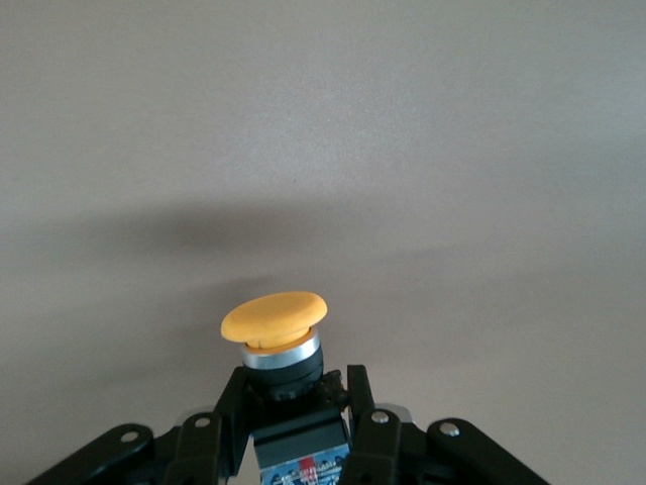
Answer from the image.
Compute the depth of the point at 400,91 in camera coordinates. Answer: Approx. 8.6 inches.
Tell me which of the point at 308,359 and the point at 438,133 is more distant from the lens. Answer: The point at 438,133.
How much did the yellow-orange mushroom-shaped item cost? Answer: The photo can't tell me what it cost.
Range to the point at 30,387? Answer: Approx. 8.6 inches.
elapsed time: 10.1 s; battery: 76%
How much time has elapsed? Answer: 10.1 s
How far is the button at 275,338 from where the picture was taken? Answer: Approx. 5.5 inches.
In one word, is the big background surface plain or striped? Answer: Plain
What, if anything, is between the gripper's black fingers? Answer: A dark piece with a silver ring and a rounded yellow-orange top is between the fingers.
